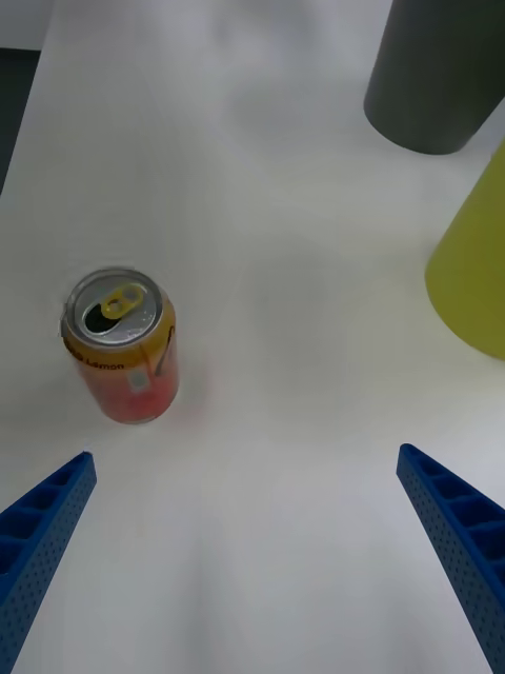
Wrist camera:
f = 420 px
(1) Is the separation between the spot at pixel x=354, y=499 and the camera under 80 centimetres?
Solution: yes
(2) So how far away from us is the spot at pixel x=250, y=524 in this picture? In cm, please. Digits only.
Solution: 30.0
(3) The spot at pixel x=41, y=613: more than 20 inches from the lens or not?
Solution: no
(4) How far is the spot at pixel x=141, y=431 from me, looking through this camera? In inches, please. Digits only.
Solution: 12.6
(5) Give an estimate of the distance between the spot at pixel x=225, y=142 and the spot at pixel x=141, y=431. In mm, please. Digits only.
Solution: 371
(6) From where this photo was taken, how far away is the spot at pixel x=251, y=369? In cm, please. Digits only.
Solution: 36.2
